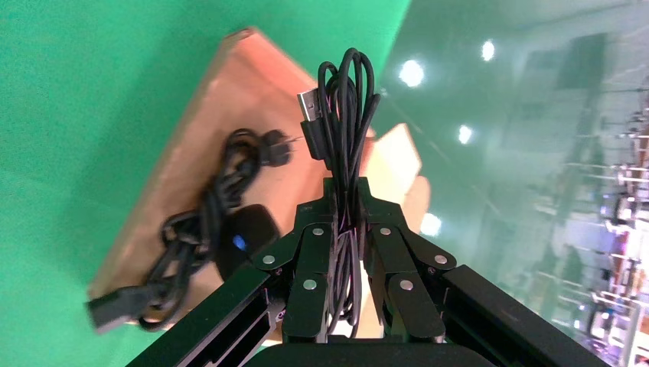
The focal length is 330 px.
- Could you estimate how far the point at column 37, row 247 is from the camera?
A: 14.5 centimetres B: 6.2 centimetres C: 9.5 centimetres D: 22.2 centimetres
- D
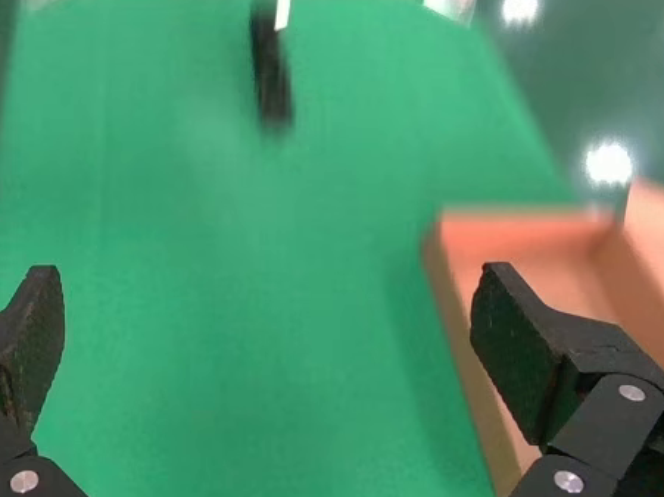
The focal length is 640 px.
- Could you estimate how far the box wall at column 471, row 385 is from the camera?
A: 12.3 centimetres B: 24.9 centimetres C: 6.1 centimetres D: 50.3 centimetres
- D
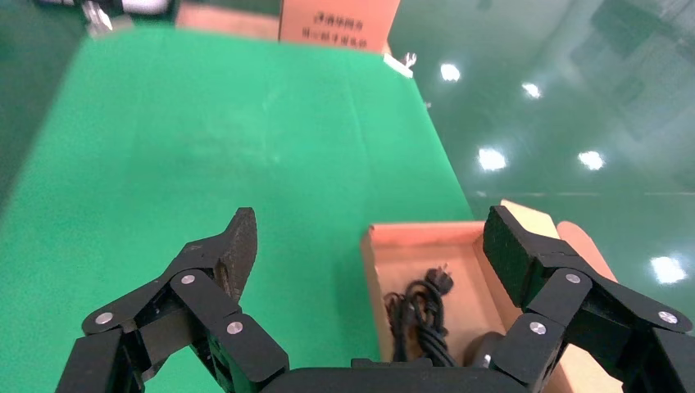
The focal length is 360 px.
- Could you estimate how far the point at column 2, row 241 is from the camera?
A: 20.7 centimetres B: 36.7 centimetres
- B
